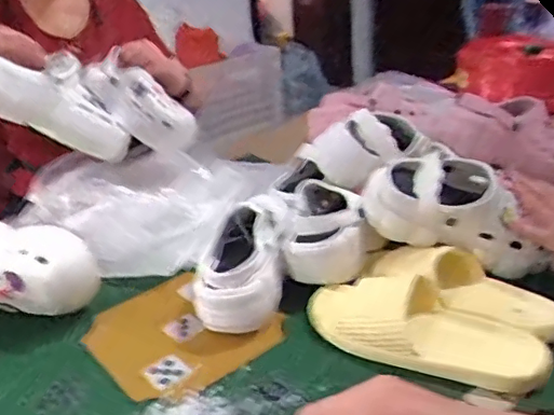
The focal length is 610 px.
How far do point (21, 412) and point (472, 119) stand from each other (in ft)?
2.401

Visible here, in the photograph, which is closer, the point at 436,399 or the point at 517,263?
the point at 436,399

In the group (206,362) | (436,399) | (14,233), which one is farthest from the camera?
(14,233)

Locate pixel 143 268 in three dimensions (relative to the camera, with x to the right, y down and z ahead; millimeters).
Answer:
(-213, 98, 971)

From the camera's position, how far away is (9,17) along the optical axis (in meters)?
1.157

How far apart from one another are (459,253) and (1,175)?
3.520 ft

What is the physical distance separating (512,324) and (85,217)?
61.9 centimetres

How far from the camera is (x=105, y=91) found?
1.105 metres

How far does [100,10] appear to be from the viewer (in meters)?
1.285

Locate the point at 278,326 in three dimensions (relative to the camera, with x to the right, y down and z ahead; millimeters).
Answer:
(1, 143, 734)

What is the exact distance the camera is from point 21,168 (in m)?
1.368

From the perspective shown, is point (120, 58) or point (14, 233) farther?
point (120, 58)

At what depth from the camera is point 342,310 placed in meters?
0.703

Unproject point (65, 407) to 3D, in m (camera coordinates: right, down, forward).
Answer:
(-0.232, 0.220, 0.665)

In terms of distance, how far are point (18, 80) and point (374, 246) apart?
532 millimetres

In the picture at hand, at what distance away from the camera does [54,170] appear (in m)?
1.083

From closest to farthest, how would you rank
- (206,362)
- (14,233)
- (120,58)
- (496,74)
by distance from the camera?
(206,362)
(14,233)
(120,58)
(496,74)

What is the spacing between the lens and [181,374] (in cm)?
70.1

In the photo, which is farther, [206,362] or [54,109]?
[54,109]

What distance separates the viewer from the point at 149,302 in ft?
2.713

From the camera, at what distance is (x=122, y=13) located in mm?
1315

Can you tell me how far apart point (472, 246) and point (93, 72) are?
28.37 inches

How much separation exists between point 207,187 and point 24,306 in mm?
393
